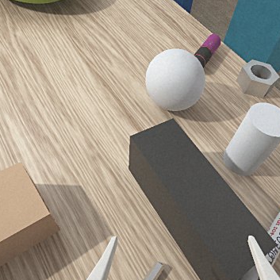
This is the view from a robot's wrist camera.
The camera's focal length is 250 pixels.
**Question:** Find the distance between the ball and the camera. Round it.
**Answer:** From the viewpoint of this photo, the ball is 21 cm away.

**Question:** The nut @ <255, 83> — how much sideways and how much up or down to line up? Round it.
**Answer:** Depth aside, aligning with the nut @ <255, 83> needs a move of 8 cm right and 3 cm up.

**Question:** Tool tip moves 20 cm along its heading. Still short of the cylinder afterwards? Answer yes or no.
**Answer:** no

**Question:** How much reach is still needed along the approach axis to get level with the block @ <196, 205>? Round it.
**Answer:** Along the gripper's pointing direction, the block @ <196, 205> lies ahead of the fingertips by 4 cm.

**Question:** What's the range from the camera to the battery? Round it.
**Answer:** The camera sees the battery at a depth of 30 cm.

